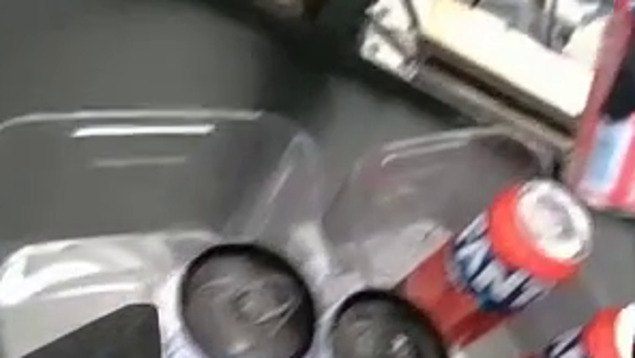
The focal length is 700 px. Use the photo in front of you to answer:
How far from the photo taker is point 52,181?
36.1 centimetres

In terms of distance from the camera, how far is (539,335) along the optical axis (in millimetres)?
526

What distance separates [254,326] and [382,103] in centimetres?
37.8

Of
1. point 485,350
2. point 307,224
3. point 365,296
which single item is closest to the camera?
point 365,296

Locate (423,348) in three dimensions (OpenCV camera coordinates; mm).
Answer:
(42, 67, 269)

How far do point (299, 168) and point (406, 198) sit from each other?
4.78 inches

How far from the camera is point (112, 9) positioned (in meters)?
0.53

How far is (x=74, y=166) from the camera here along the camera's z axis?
0.36 m

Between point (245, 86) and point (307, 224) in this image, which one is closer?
point (307, 224)

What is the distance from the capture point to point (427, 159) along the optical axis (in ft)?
1.48

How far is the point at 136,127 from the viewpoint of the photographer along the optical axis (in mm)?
354

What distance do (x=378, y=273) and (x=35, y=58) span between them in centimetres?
27.6

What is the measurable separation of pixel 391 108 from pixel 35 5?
0.940 ft

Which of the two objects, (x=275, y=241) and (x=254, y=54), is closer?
(x=275, y=241)

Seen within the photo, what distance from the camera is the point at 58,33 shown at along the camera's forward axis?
495mm

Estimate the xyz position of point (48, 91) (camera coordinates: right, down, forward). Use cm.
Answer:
(-17.7, -5.7, 46.3)

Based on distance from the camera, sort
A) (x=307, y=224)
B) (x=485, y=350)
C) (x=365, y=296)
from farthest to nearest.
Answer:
(x=485, y=350) > (x=307, y=224) > (x=365, y=296)

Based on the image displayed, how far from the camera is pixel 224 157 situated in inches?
15.25

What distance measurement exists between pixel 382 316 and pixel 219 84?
0.30m

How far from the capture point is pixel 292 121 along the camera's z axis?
0.54 metres

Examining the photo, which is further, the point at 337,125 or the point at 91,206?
the point at 337,125

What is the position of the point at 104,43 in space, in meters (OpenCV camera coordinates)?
(-0.153, -0.096, 0.506)

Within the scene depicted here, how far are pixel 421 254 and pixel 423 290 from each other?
0.06m
